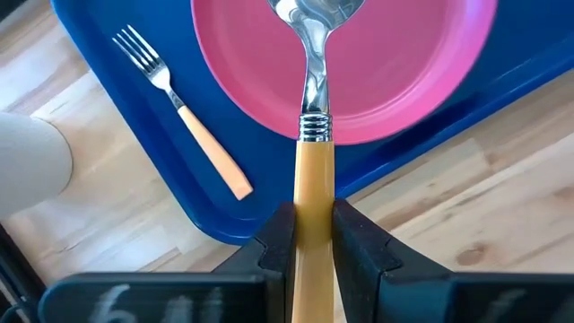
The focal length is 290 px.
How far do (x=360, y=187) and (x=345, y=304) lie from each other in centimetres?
20.4

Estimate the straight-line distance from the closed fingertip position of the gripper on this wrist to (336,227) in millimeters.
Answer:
21

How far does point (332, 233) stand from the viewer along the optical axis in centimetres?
9.6

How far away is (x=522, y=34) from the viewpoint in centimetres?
26.6

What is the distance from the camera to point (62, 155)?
0.309m

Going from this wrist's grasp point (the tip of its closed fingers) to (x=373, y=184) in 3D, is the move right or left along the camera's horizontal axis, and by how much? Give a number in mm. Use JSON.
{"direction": "right", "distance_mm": 77}

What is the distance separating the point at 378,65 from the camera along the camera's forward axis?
0.271 m

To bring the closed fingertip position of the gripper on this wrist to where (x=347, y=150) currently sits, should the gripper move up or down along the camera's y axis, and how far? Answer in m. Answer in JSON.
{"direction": "up", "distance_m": 0.033}

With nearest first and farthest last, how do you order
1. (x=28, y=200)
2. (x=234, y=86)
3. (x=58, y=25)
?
(x=234, y=86) < (x=28, y=200) < (x=58, y=25)

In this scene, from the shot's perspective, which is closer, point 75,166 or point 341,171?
point 341,171

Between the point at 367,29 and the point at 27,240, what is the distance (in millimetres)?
448

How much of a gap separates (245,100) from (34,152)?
0.689 feet

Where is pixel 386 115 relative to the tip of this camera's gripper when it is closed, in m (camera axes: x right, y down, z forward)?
(0.078, -0.063, 0.154)

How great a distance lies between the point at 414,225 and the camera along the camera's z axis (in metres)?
0.300

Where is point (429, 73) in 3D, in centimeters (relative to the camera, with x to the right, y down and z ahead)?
(12.6, -8.2, 25.9)

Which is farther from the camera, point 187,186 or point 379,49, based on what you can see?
point 187,186

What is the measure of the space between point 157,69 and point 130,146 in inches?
3.52

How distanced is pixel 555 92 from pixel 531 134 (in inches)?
1.67

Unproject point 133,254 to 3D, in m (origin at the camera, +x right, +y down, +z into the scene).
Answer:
(-0.180, 0.104, 0.332)

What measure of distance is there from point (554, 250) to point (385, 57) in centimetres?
26.0

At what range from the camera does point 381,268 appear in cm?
6.0

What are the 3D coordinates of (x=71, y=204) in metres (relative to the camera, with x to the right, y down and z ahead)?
(-0.251, 0.046, 0.331)

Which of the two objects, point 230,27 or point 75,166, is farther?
point 75,166

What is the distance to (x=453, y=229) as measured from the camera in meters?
0.297

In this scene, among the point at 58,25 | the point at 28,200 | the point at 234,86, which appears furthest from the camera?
the point at 58,25

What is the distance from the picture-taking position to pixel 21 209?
28.4 cm

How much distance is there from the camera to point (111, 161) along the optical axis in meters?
0.320
